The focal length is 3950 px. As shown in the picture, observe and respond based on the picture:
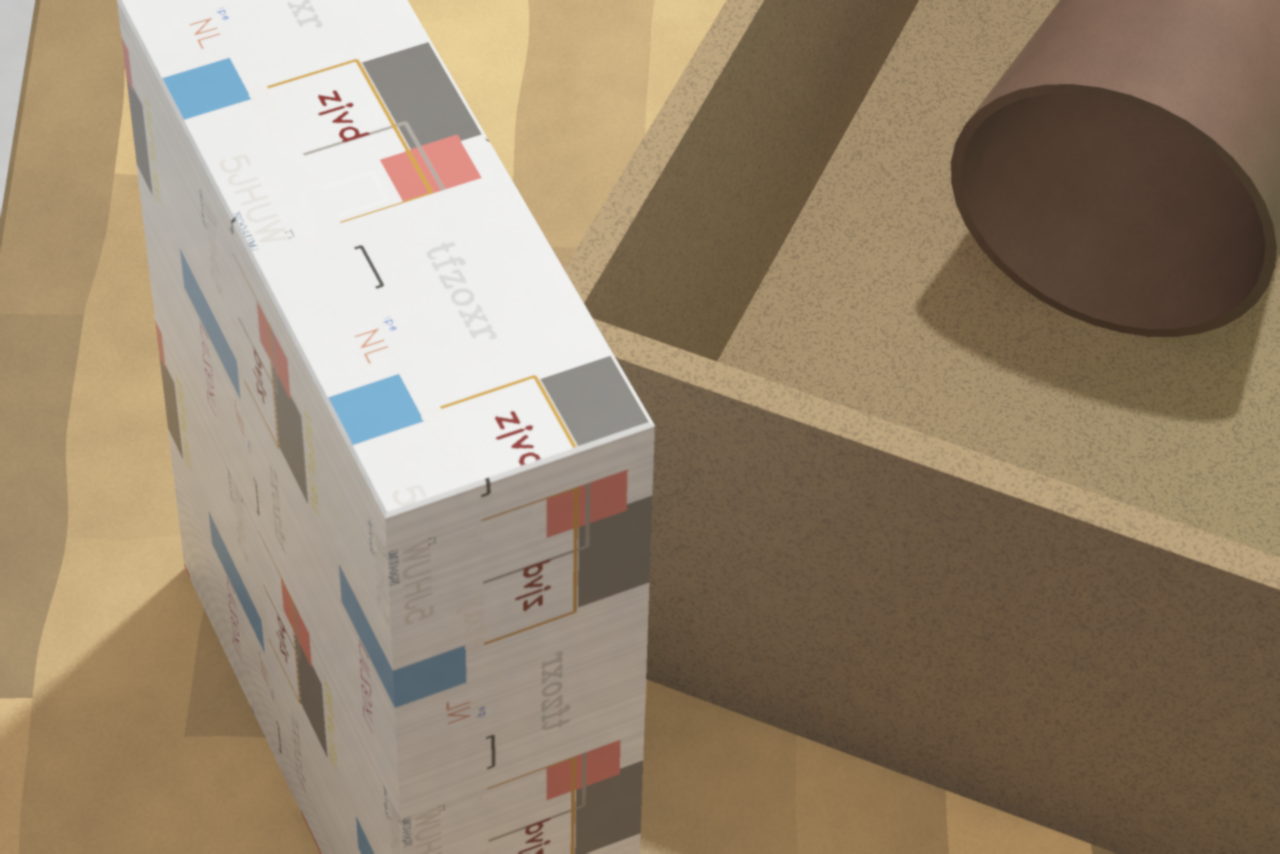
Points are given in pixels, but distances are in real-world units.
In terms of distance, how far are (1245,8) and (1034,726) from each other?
209mm

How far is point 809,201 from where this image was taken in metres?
1.081

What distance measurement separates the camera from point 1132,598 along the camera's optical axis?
878 mm

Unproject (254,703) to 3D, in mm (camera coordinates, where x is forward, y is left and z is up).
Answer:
(969, 95, -68)

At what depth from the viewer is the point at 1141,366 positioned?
3.432 feet

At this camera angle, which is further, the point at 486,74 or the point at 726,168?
the point at 486,74

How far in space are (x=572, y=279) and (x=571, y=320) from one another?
0.117m

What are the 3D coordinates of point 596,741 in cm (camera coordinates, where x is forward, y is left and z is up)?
(85.2, 0.9, -6.8)

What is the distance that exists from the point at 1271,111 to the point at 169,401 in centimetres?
29.0

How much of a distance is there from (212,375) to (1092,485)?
25.5cm

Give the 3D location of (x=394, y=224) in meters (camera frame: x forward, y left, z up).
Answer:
(0.806, 0.050, 0.041)

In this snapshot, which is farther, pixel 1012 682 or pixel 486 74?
pixel 486 74

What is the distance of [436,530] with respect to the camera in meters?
0.770

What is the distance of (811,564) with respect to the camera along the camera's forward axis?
0.919 meters

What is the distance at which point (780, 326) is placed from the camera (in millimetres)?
1053

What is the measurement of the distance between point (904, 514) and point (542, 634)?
114mm

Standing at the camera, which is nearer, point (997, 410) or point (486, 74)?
point (997, 410)

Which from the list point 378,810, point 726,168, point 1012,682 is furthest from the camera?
point 726,168

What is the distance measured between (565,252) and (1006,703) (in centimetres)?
21.2

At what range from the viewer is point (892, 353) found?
1047mm

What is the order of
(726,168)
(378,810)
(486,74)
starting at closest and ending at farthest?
(378,810) < (726,168) < (486,74)

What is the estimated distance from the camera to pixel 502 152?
3.594 feet

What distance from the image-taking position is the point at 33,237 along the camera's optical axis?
1073 millimetres
